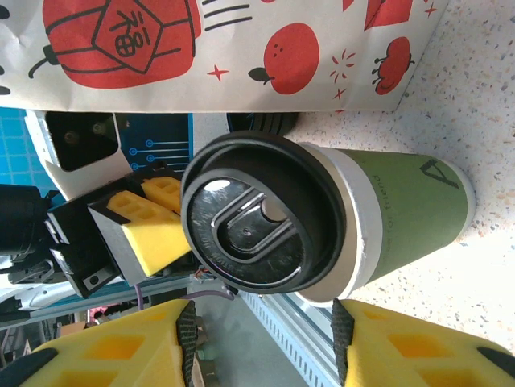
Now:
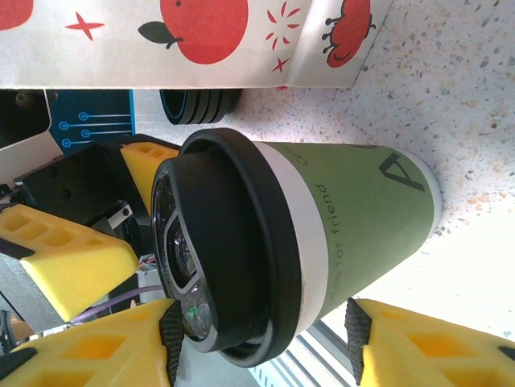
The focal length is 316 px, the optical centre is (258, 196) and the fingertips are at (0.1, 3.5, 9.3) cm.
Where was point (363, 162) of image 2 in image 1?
[407, 163]
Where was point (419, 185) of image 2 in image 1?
[454, 184]
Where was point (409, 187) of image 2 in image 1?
[446, 184]
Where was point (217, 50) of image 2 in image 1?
[296, 84]
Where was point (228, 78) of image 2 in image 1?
[301, 104]
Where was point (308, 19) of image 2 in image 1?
[361, 60]
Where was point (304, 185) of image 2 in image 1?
[364, 175]
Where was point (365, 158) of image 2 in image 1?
[409, 161]
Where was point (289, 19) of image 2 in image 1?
[347, 61]
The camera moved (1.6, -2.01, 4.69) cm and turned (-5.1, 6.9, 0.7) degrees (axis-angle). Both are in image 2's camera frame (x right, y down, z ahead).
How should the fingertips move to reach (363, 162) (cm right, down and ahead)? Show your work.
Same point in image 1: (407, 163)
Lens distortion: small
Without the rotation = (407, 163) rotated by (5.1, -6.9, -0.7) degrees = (364, 135)
Parallax in y = 135 - 162 = -27 px
Pixels from centre = 135 - 196 = -61 px
Depth = (focal length · move down - pixels from centre · move ahead) / parallax = (316 · (-2.01) - (-61) · 4.69) / (-27) = (-635.16 - (-286.09)) / (-27) = -349.07 / (-27) = 12.9 cm
Right of the camera = (x - centre x) · depth / focal length = (363 - 258) · 12.9 / 316 = 4.3 cm
Down from the camera = (y - centre y) · depth / focal length = (162 - 196) · 12.9 / 316 = -1.4 cm
From the fingertips = (right, down, depth) - fingertips = (4.3, -1.4, 12.9) - (0.1, 3.5, 9.3) = (4.2, -4.9, 3.6) cm
Is that point where the fingertips would close? no
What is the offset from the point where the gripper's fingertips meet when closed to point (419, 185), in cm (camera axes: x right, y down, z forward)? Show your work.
Same point in image 1: (454, 184)
Lens distortion: small
Without the rotation = (454, 184) rotated by (5.1, -6.9, -0.7) degrees = (406, 155)
Parallax in y = 155 - 185 = -30 px
Pixels from centre = 155 - 196 = -41 px
Depth = (focal length · move down - pixels from centre · move ahead) / parallax = (316 · (-2.01) - (-41) · 4.69) / (-30) = (-635.16 - (-192.29)) / (-30) = -442.87 / (-30) = 14.8 cm
Right of the camera = (x - centre x) · depth / focal length = (419 - 258) · 14.8 / 316 = 7.5 cm
Down from the camera = (y - centre y) · depth / focal length = (185 - 196) · 14.8 / 316 = -0.5 cm
From the fingertips = (right, down, depth) - fingertips = (7.5, -0.5, 14.8) - (0.1, 3.5, 9.3) = (7.4, -4.0, 5.5) cm
Is that point where the fingertips would close? no
